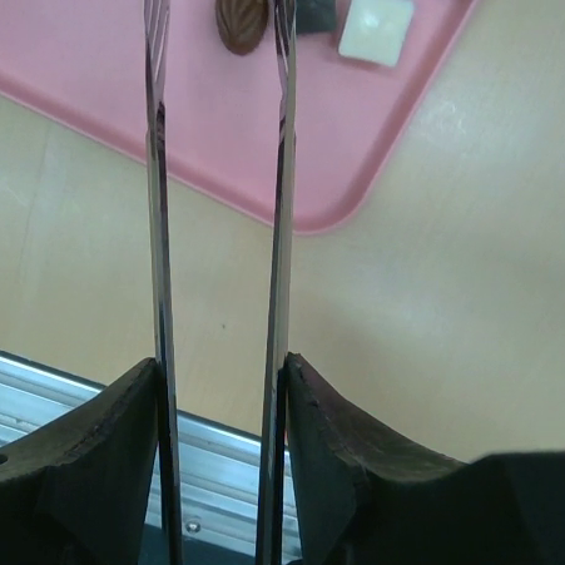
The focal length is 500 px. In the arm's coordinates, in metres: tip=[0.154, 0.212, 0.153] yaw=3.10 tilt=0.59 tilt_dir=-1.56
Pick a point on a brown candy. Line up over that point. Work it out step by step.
Brown candy: pixel (242, 19)
Where the gripper would land: (239, 274)
Error right in the picture ≈ 0.003 m
Error up in the picture ≈ 0.119 m
Picture right, in the arm's axes = (cos(yaw), sin(yaw)) = (cos(3.10), sin(3.10)) = (-0.999, 0.042)
Picture up, in the arm's axes = (-sin(yaw), cos(yaw)) = (-0.042, -0.999)
Move = error right × picture right + error up × picture up = 0.003 × (-0.999, 0.042) + 0.119 × (-0.042, -0.999) = (-0.008, -0.119) m
New position = tip + move = (0.154, 0.212) + (-0.008, -0.119) = (0.146, 0.093) m
Distance to move = √((-0.008)² + (-0.119)²) = 0.119 m
Lined up to begin with (within 0.02 m)? 0.119 ≥ 0.02, so no
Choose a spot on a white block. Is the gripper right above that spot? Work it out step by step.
White block: pixel (376, 30)
Where the gripper would land: (239, 274)
Error right in the picture ≈ 0.061 m
Error up in the picture ≈ 0.114 m
Picture right, in the arm's axes = (cos(yaw), sin(yaw)) = (cos(3.10), sin(3.10)) = (-0.999, 0.042)
Picture up, in the arm's axes = (-sin(yaw), cos(yaw)) = (-0.042, -0.999)
Move = error right × picture right + error up × picture up = 0.061 × (-0.999, 0.042) + 0.114 × (-0.042, -0.999) = (-0.066, -0.111) m
New position = tip + move = (0.154, 0.212) + (-0.066, -0.111) = (0.088, 0.101) m
Distance to move = √((-0.066)² + (-0.111)²) = 0.129 m
Lined up (within 0.02 m)? 0.129 ≥ 0.02, so no
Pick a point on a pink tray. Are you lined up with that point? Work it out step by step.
Pink tray: pixel (64, 57)
Where the gripper would land: (239, 274)
Error right in the picture ≈ -0.083 m
Error up in the picture ≈ 0.109 m
Picture right, in the arm's axes = (cos(yaw), sin(yaw)) = (cos(3.10), sin(3.10)) = (-0.999, 0.042)
Picture up, in the arm's axes = (-sin(yaw), cos(yaw)) = (-0.042, -0.999)
Move = error right × picture right + error up × picture up = -0.083 × (-0.999, 0.042) + 0.109 × (-0.042, -0.999) = (0.078, -0.112) m
New position = tip + move = (0.154, 0.212) + (0.078, -0.112) = (0.232, 0.100) m
Distance to move = √(0.078² + (-0.112)²) = 0.136 m
Lined up (within 0.02 m)? 0.136 ≥ 0.02, so no
